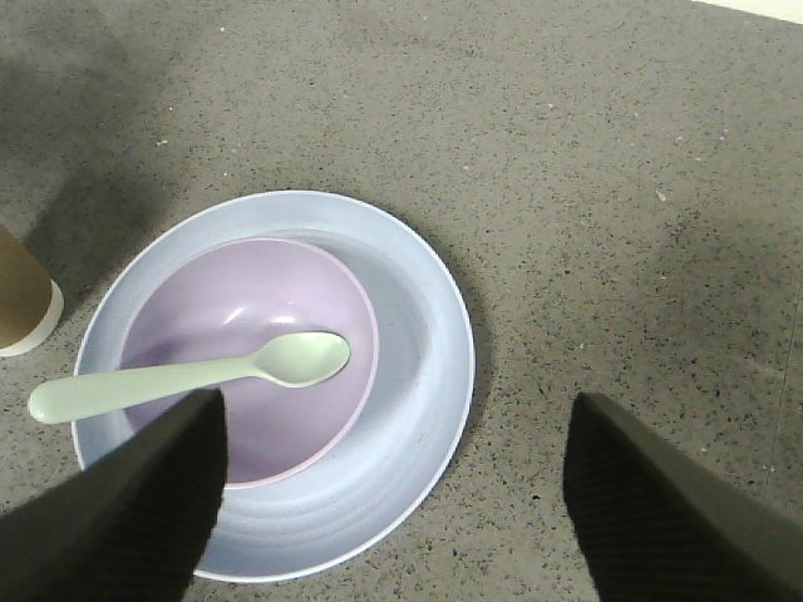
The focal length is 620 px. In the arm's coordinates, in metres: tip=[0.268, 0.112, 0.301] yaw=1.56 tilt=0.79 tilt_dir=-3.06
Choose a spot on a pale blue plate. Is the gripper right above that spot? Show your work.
Pale blue plate: pixel (420, 312)
Where the gripper would land: (433, 512)
Error right in the picture ≈ -0.006 m
Error up in the picture ≈ 0.111 m
Picture right, in the arm's axes = (cos(yaw), sin(yaw)) = (cos(1.56), sin(1.56)) = (0.011, 1.000)
Picture up, in the arm's axes = (-sin(yaw), cos(yaw)) = (-1.000, 0.011)
Move = error right × picture right + error up × picture up = -0.006 × (0.011, 1.000) + 0.111 × (-1.000, 0.011) = (-0.111, -0.005) m
New position = tip + move = (0.268, 0.112) + (-0.111, -0.005) = (0.157, 0.107) m
Distance to move = √((-0.111)² + (-0.005)²) = 0.111 m
Lined up (within 0.02 m)? 0.111 ≥ 0.02, so no
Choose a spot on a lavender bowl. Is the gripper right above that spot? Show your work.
Lavender bowl: pixel (226, 302)
Where the gripper would land: (433, 512)
Error right in the picture ≈ -0.121 m
Error up in the picture ≈ 0.114 m
Picture right, in the arm's axes = (cos(yaw), sin(yaw)) = (cos(1.56), sin(1.56)) = (0.011, 1.000)
Picture up, in the arm's axes = (-sin(yaw), cos(yaw)) = (-1.000, 0.011)
Move = error right × picture right + error up × picture up = -0.121 × (0.011, 1.000) + 0.114 × (-1.000, 0.011) = (-0.115, -0.120) m
New position = tip + move = (0.268, 0.112) + (-0.115, -0.120) = (0.153, -0.008) m
Distance to move = √((-0.115)² + (-0.120)²) = 0.166 m
Lined up (within 0.02 m)? 0.166 ≥ 0.02, so no
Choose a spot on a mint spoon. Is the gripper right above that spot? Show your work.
Mint spoon: pixel (252, 365)
Where the gripper would land: (433, 512)
Error right in the picture ≈ -0.095 m
Error up in the picture ≈ 0.070 m
Picture right, in the arm's axes = (cos(yaw), sin(yaw)) = (cos(1.56), sin(1.56)) = (0.011, 1.000)
Picture up, in the arm's axes = (-sin(yaw), cos(yaw)) = (-1.000, 0.011)
Move = error right × picture right + error up × picture up = -0.095 × (0.011, 1.000) + 0.070 × (-1.000, 0.011) = (-0.071, -0.094) m
New position = tip + move = (0.268, 0.112) + (-0.071, -0.094) = (0.197, 0.018) m
Distance to move = √((-0.071)² + (-0.094)²) = 0.118 m
Lined up (within 0.02 m)? 0.118 ≥ 0.02, so no
